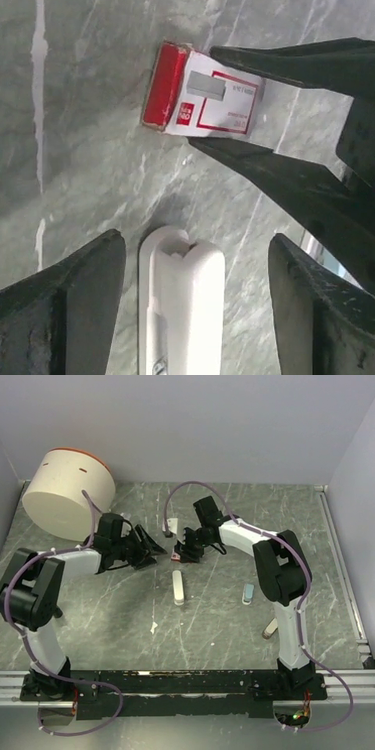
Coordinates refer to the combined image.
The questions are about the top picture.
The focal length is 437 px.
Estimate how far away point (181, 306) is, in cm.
21.2
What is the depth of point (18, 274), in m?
0.17
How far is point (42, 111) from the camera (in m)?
0.15
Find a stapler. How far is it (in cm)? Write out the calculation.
Position in the image: (181, 331)
Opposite edges: (138, 321), (222, 321)
Span in pixels = 222 - 138 = 84 px
True span ≈ 4.6 cm
Distance = focal length · true span / span in pixels = 437 · 4.6 / 84 = 23.9 cm
